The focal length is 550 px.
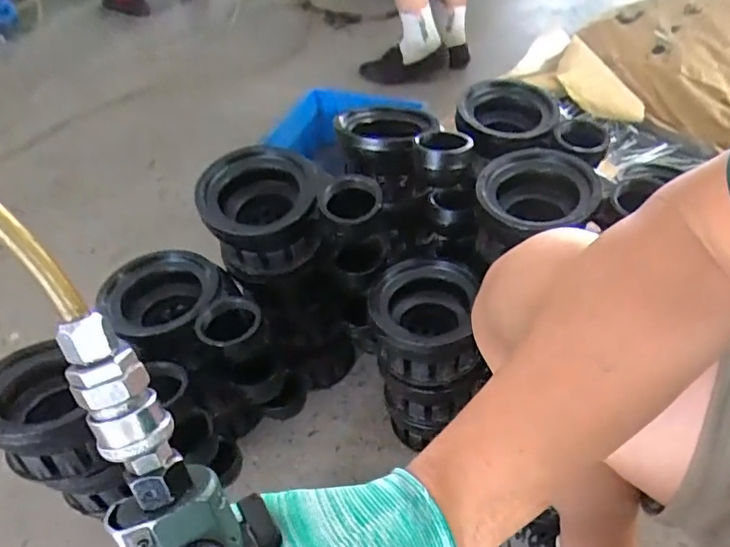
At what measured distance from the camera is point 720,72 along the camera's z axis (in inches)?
45.23

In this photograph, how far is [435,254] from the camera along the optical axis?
2.661 ft

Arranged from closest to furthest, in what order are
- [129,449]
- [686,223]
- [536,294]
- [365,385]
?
[129,449] → [686,223] → [536,294] → [365,385]

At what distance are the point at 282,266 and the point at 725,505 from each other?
545 mm

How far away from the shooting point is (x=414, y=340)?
610 mm

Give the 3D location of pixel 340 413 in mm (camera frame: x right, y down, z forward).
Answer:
(-38, 225, 861)

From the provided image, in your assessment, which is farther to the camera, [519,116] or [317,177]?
[519,116]

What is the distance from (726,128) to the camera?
1.149m

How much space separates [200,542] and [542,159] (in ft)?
2.003

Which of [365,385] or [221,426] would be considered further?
[365,385]

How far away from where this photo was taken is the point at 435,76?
4.936ft

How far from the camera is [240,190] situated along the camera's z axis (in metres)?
0.747

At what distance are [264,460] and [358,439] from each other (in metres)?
0.140

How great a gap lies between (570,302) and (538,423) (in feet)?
0.275

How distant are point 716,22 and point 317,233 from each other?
42.54 inches

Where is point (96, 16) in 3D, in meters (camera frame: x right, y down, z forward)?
(-0.813, -0.774, 1.912)

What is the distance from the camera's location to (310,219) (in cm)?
67.7

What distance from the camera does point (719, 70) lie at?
45.22 inches

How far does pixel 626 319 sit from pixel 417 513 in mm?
152

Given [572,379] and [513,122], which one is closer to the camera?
[572,379]

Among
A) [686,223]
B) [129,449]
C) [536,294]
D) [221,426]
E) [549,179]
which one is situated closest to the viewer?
[129,449]

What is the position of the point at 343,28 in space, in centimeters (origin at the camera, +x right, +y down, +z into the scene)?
(-5.6, -74.4, 182.3)

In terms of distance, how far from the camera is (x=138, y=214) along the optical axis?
120.5cm
